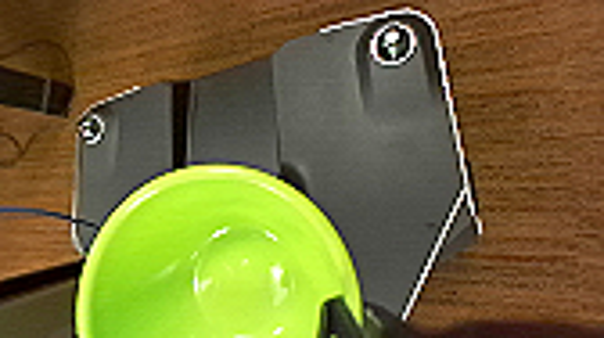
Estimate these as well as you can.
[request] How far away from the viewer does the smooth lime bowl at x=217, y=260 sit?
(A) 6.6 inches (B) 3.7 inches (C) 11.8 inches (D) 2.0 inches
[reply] A
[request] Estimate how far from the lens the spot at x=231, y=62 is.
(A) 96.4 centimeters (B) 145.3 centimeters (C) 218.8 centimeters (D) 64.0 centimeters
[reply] D
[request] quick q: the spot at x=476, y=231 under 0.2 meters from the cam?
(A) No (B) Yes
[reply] A
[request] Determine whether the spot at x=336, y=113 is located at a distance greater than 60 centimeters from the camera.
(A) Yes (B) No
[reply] B
